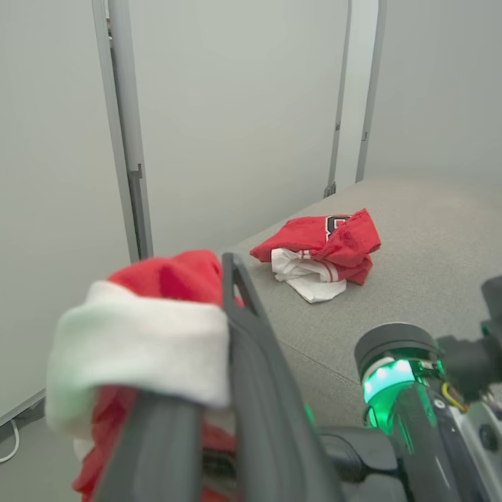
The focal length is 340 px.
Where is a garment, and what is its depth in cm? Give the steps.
Pixel: (319, 249)
Edge pixels: (275, 274), (376, 229)
Size in the image = sqrt((376 - 275)^2 + (274 - 229)^2) = 111 px
Actual size ≈ 16.8 cm
Distance from the camera = focal length * actual size / size in the image = 340 * 16.8 / 111 = 51.5 cm
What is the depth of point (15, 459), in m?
0.67
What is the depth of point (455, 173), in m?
1.16
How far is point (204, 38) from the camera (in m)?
0.82
